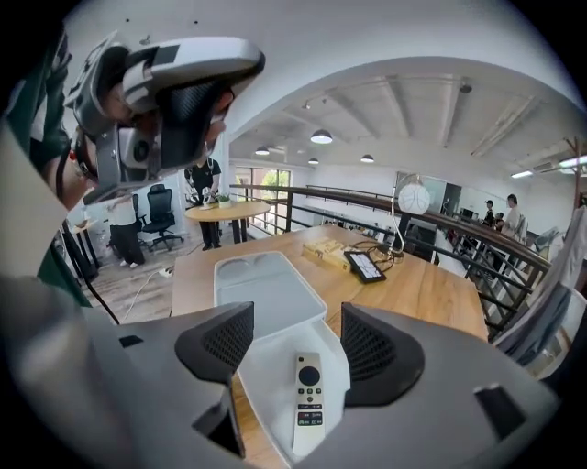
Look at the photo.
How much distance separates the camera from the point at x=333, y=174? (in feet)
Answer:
About 21.6 ft.
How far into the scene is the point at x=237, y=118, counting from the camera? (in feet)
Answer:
That's 7.2 ft.
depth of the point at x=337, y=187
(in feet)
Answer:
21.9 ft from the camera.
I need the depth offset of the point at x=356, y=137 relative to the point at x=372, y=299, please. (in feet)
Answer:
About 13.9 ft further away.
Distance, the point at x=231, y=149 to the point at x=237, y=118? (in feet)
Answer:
The distance is about 10.1 ft.
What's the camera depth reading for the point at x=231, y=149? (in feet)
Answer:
Close to 15.6 ft.
